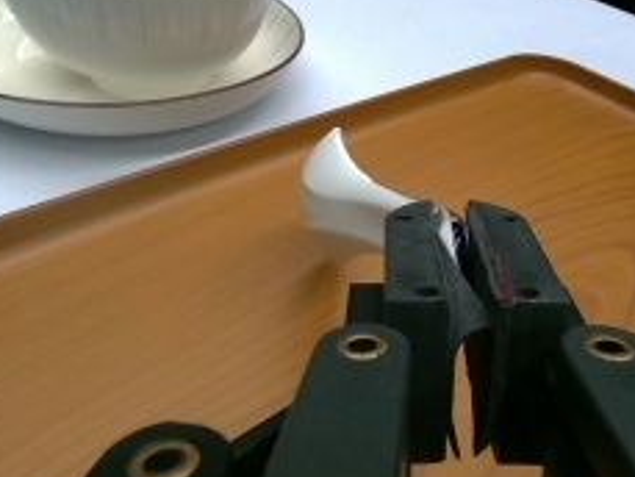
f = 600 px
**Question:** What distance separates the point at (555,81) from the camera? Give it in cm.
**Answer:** 37.3 cm

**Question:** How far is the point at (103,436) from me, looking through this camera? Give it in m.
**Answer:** 0.173 m

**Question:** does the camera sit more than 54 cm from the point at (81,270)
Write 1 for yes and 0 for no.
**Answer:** 0

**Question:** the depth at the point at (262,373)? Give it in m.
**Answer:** 0.191 m

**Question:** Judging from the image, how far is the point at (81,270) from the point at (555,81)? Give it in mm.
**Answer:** 303 mm

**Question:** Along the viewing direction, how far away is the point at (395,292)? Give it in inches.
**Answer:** 3.2 in

